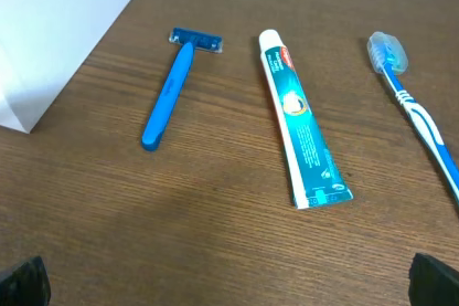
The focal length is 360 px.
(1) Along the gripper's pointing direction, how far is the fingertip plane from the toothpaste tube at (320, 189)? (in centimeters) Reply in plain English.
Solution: About 11.5 centimetres along the axis.
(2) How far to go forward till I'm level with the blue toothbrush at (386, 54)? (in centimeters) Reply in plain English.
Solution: 21.8 centimetres.
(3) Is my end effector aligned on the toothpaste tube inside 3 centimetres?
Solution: No.
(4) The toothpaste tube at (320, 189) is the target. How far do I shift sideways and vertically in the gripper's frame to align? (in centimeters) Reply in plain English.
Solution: Shift 6.0 centimetres right and 4.3 centimetres down.
